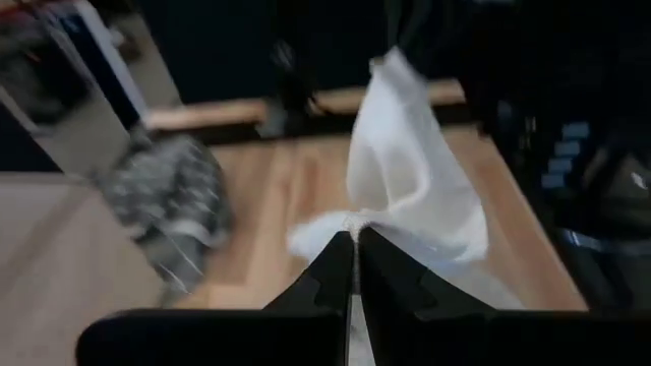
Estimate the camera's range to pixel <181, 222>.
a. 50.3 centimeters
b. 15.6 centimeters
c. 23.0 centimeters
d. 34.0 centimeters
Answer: a
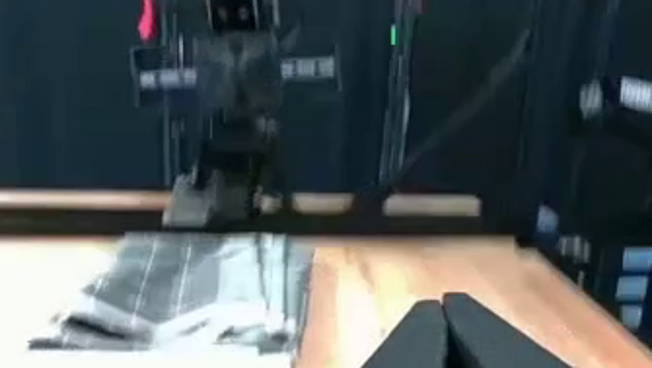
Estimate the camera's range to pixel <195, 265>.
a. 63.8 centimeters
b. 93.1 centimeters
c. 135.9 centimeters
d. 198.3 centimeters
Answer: a
